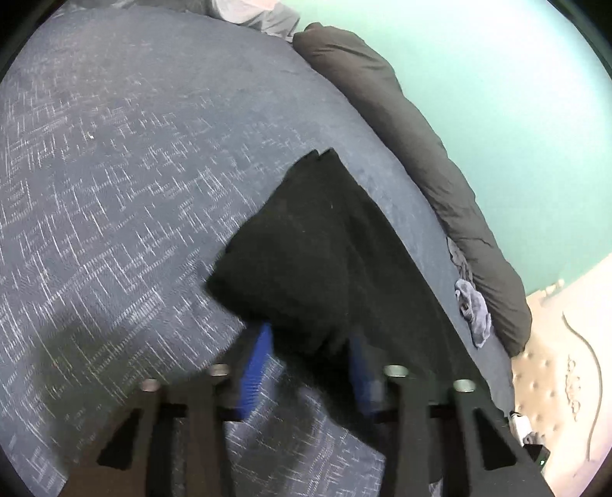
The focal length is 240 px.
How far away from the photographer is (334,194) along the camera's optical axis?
19.2 centimetres

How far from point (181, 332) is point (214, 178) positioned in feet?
0.35

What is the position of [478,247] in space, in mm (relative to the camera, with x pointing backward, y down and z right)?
(-790, -16, 701)

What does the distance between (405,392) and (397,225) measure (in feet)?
1.22

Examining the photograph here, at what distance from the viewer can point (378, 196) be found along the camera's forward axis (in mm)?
400

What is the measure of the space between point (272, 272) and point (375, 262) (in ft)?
0.40

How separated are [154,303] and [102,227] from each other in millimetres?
49

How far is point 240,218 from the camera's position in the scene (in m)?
0.16

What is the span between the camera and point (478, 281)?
811 millimetres

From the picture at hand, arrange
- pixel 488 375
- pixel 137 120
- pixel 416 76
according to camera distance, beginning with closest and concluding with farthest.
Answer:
pixel 137 120, pixel 488 375, pixel 416 76

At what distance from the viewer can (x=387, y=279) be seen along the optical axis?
0.21 metres

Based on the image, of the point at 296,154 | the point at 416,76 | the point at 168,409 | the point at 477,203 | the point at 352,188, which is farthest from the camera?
the point at 477,203

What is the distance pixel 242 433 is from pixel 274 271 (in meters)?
0.09

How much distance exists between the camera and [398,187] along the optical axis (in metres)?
0.55

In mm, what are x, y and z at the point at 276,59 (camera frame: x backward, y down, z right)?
(-476, -496, -76)

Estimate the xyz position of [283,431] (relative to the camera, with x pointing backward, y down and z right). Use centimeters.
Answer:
(-10.9, 10.6, -1.3)

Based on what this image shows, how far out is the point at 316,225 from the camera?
0.15m

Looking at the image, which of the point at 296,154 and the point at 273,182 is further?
the point at 296,154

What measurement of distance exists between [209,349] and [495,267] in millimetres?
1127

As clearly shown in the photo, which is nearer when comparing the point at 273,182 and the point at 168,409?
the point at 168,409

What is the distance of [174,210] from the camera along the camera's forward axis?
4.90 inches

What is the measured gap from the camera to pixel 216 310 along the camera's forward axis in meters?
0.12

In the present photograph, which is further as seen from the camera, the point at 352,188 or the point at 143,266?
the point at 352,188
